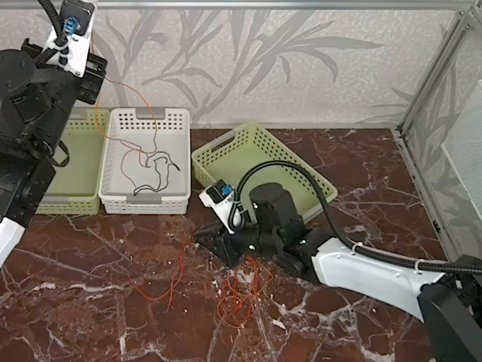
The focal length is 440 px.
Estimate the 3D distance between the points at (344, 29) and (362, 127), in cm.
32.6
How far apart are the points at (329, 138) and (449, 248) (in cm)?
39.6
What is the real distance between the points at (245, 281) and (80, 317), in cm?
35.4
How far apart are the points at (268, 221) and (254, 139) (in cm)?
47.9
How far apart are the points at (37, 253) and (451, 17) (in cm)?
110.2
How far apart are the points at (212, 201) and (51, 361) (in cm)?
43.8
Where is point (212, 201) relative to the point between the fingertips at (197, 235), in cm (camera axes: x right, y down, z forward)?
2.3, -7.4, -8.4
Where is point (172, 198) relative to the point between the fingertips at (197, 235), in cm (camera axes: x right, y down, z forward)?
-5.1, -6.4, 12.2
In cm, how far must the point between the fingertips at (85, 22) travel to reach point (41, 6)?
16.6
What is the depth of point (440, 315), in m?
0.46
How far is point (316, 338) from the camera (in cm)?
86.9
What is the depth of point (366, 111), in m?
1.25
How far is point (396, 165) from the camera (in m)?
1.16
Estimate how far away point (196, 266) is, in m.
0.97
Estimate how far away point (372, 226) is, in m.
1.04
